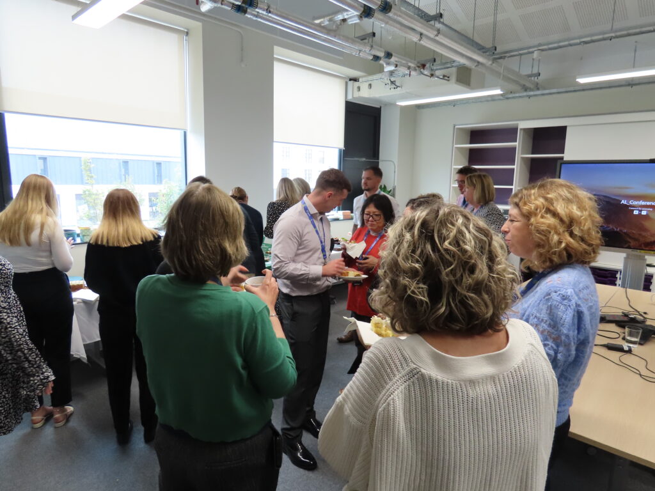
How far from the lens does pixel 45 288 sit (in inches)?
94.2

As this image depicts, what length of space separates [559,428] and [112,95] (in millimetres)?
4610

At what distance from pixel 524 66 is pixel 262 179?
4.73 meters

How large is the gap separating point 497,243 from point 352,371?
233 centimetres

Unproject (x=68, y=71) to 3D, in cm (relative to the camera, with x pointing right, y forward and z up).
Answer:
(-247, 381, 166)

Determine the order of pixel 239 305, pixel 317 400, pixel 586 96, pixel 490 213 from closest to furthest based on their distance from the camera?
pixel 239 305, pixel 317 400, pixel 490 213, pixel 586 96

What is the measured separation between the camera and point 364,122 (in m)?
7.22

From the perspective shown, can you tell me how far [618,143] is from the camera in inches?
209

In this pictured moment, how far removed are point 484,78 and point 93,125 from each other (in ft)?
18.7

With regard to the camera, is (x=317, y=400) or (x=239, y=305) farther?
(x=317, y=400)

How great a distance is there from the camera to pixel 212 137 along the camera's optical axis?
463cm

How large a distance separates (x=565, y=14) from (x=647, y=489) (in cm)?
526

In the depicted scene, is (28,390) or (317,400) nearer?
(28,390)

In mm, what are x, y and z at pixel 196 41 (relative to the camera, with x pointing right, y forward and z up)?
(-1476, 4477, 2288)

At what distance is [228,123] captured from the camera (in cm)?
475

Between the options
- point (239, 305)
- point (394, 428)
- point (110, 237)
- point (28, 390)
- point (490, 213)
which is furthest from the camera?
point (490, 213)

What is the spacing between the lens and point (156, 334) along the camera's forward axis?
1062 millimetres

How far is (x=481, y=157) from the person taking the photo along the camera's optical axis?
23.6ft

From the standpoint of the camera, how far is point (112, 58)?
4059mm

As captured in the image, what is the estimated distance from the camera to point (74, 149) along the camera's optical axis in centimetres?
400

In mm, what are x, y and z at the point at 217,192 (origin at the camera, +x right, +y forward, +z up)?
(-301, 1089, 144)

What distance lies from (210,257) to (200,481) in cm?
61

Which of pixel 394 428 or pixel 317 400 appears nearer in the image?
pixel 394 428
